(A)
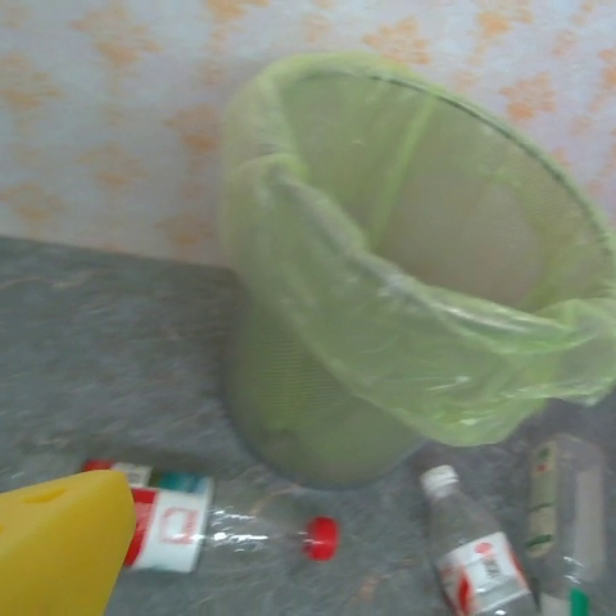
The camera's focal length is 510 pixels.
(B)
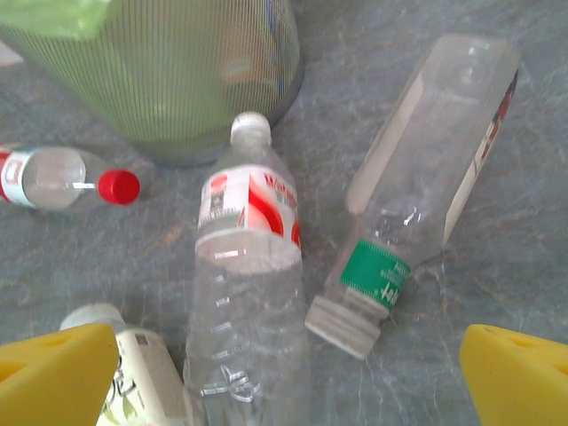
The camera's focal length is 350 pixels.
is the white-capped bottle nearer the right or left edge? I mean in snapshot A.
right
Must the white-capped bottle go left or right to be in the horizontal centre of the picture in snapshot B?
left
